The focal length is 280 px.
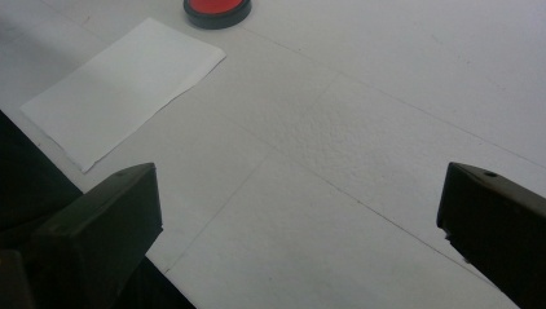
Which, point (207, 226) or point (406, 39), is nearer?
point (207, 226)

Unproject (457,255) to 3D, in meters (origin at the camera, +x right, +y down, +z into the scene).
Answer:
(0.106, 0.058, 0.160)

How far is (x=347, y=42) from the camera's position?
255 mm

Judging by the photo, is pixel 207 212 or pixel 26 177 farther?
pixel 26 177

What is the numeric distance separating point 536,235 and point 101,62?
0.32 meters

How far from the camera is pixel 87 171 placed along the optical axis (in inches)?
8.06

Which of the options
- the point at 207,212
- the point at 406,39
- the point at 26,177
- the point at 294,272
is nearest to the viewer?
the point at 294,272

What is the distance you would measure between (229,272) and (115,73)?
206 millimetres

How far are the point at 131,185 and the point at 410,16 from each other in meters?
0.30

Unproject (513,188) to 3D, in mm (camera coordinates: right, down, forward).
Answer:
(62, 9, 73)

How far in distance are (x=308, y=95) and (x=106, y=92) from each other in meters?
0.17

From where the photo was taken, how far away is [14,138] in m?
0.23

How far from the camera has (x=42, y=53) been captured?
274mm

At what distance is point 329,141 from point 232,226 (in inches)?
3.56

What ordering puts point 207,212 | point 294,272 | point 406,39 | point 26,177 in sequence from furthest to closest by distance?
point 406,39
point 26,177
point 207,212
point 294,272

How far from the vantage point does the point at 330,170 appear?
0.634 feet

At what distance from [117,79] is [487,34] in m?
0.33

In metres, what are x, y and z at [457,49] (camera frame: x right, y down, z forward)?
(0.160, -0.091, 0.242)

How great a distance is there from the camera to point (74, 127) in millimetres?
225

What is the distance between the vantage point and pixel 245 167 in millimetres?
199

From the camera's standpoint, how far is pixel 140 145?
0.21 m

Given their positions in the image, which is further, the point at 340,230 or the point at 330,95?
the point at 330,95

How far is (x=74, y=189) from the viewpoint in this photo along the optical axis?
0.20 m
